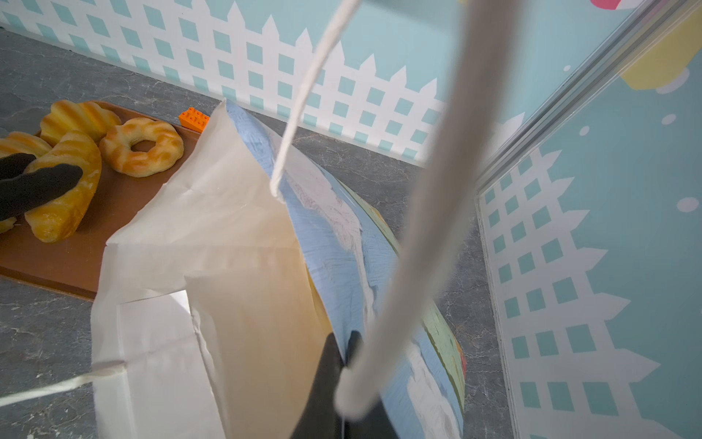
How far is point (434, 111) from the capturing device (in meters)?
0.489

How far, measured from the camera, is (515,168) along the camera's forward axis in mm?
511

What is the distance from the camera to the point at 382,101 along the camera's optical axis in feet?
1.605

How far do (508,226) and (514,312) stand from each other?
15.5 centimetres

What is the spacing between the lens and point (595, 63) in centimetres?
37.0

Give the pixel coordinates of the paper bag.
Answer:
(236, 247)

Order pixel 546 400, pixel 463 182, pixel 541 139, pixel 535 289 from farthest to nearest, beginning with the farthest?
pixel 541 139 > pixel 535 289 > pixel 546 400 > pixel 463 182

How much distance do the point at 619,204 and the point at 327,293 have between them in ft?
1.421

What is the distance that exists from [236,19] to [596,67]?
1.893ft

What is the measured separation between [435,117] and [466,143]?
436mm

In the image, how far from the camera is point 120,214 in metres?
0.334

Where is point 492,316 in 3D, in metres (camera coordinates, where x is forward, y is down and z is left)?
(0.406, 0.165, -0.245)

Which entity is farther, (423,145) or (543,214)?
(423,145)

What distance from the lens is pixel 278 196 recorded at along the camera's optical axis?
0.306ft

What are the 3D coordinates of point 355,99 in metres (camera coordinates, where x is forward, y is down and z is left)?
(0.497, -0.209, -0.023)

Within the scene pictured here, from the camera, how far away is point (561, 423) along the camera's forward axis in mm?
320

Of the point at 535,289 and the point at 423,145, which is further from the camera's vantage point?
the point at 423,145

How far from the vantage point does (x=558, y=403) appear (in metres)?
0.328
